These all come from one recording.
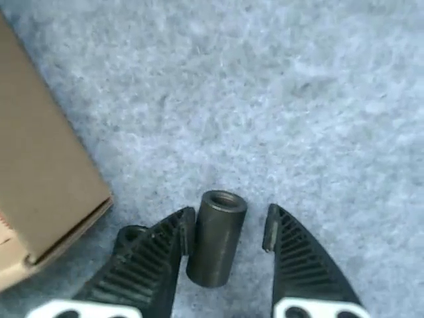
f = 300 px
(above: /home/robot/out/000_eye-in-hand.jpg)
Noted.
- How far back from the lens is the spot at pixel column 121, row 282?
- 84 mm
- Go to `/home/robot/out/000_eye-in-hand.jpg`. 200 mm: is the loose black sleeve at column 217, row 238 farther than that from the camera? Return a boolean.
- false
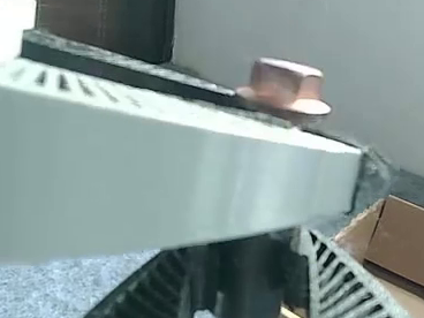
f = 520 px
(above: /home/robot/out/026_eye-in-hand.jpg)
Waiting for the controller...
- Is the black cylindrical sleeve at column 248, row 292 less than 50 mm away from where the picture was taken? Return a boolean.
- false
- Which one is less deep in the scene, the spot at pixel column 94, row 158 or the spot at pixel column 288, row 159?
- the spot at pixel column 94, row 158
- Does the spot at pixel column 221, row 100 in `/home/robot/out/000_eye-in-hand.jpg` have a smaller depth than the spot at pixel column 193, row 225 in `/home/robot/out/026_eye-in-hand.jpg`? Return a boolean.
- false
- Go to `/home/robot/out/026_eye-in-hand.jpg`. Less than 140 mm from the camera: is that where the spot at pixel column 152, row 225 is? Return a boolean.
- true
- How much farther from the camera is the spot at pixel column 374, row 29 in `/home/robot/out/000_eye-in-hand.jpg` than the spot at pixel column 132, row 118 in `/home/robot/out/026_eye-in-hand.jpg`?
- 31 mm
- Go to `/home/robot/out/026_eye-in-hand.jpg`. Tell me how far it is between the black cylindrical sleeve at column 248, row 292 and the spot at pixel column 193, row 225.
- 41 mm
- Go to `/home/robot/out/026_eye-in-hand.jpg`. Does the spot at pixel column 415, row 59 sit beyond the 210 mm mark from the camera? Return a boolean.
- true
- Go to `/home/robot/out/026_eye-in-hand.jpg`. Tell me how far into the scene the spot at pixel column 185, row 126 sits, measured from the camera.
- 77 mm
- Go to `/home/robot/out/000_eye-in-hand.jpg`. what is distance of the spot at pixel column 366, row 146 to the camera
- 113 mm
